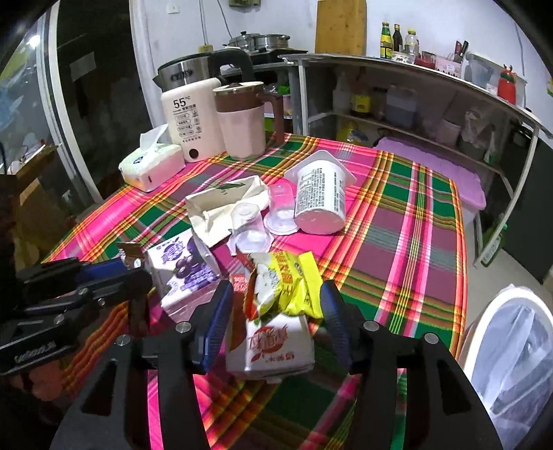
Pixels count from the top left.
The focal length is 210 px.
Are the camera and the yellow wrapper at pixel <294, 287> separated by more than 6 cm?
yep
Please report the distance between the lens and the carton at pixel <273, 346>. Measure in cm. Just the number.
10.8
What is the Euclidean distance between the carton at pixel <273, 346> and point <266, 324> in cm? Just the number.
1.5
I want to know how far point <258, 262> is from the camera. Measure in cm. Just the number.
12.5
